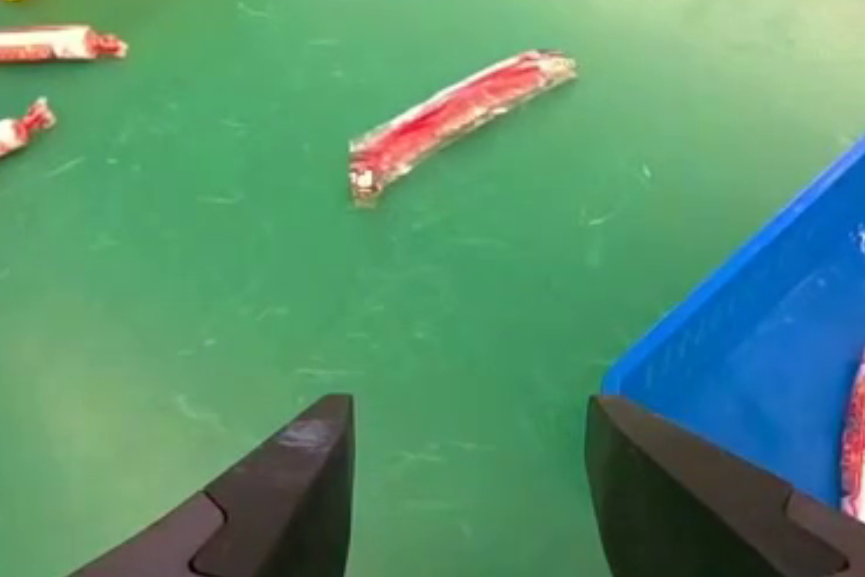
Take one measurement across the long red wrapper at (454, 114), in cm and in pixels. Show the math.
Real size ≈ 10.0 cm
Edges: (349, 178), (559, 51)
Size in the image = √((559 - 349)² + (178 - 51)²) = 245 px
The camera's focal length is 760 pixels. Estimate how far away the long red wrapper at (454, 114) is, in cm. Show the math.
Distance from the camera = focal length × real size / size in the image = 760 × 10.0 / 245 = 31.0 cm
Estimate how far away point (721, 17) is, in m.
0.316
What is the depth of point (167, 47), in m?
0.333
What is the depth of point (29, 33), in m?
0.325
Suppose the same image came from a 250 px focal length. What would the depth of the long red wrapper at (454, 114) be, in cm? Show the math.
Distance from the camera = focal length × real size / size in the image = 250 × 10.0 / 245 = 10.2 cm
